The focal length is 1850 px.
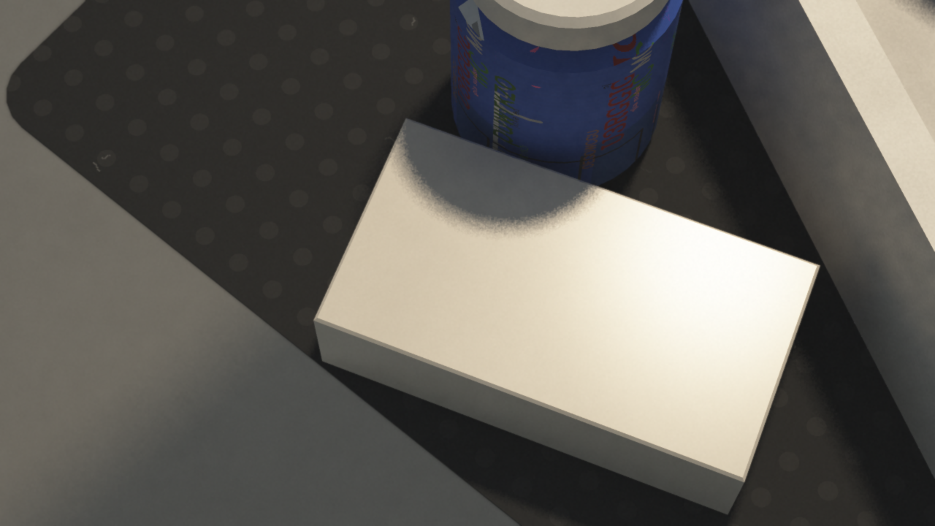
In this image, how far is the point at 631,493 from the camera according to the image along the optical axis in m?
0.50

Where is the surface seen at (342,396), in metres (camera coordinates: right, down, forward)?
(-0.097, 0.104, 1.444)

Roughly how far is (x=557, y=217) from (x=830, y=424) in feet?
0.31

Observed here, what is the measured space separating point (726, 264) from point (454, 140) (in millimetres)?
81

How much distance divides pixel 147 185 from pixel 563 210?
125 millimetres

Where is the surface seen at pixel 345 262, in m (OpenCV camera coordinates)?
(-0.032, 0.000, 0.488)

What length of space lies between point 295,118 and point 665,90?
109mm

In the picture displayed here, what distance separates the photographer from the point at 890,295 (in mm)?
483

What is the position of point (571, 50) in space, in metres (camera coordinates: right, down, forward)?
(0.026, -0.052, 0.454)

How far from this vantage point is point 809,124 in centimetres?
49.6

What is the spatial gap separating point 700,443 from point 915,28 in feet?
0.52

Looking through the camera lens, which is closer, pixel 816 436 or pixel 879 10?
pixel 816 436

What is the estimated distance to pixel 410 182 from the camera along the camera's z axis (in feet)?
1.63

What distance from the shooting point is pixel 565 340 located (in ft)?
1.57

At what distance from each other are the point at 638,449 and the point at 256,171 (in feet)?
0.47

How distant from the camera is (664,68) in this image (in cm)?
49.1

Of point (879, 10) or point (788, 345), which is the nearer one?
point (788, 345)

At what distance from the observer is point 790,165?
0.52 meters

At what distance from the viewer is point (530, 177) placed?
498mm

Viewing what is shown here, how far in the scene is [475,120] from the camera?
510 millimetres
